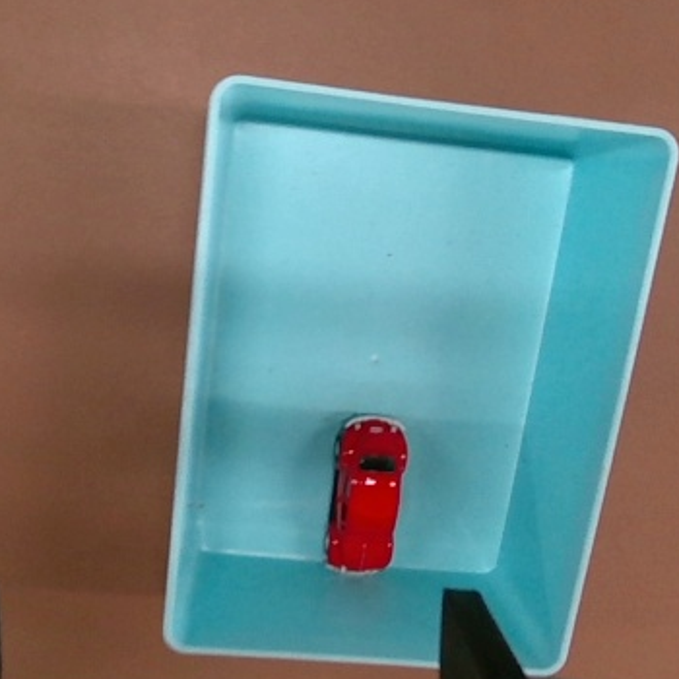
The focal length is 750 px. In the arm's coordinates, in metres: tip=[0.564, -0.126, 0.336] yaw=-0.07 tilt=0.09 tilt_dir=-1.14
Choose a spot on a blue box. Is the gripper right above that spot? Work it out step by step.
Blue box: at (433, 264)
Spot straight below the gripper: (233, 328)
Offset right in the picture ≈ 0.131 m
Offset up in the picture ≈ 0.040 m
Picture right, in the arm's axes = (cos(yaw), sin(yaw)) = (cos(-0.07), sin(-0.07)) = (0.998, -0.070)
Picture up, in the arm's axes = (-sin(yaw), cos(yaw)) = (0.070, 0.998)
Move = offset right · picture right + offset up · picture up = 0.131 · (0.998, -0.070) + 0.040 · (0.070, 0.998) = (0.134, 0.031) m
Goal = tip + move = (0.564, -0.126) + (0.134, 0.031) = (0.698, -0.095) m
Length of the move = √(0.134² + 0.031²) = 0.138 m
Lined up (within 0.02 m)? 0.138 ≥ 0.02, so no
